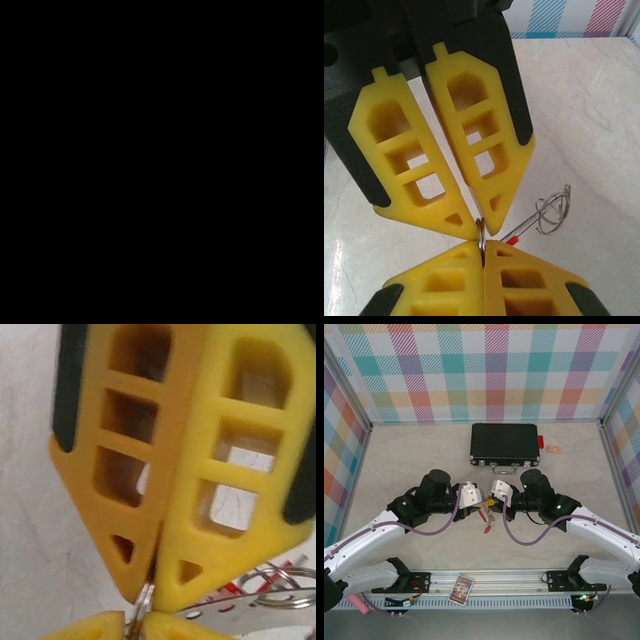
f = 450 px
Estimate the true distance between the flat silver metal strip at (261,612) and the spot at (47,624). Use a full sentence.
distance from the flat silver metal strip at (261,612) to the spot at (47,624) is roughly 23.5cm
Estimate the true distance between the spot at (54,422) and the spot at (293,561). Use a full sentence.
distance from the spot at (54,422) to the spot at (293,561) is roughly 26.3cm
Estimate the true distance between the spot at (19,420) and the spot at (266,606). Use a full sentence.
distance from the spot at (19,420) to the spot at (266,606) is roughly 35.2cm
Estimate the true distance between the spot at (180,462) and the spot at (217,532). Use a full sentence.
distance from the spot at (180,462) to the spot at (217,532) is roughly 1.5cm
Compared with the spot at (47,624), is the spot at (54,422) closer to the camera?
Yep.
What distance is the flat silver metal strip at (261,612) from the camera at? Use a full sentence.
Seen from the camera, the flat silver metal strip at (261,612) lies at a depth of 12.3cm.
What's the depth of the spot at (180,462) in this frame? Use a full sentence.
The z-distance from the camera to the spot at (180,462) is 7.6cm.
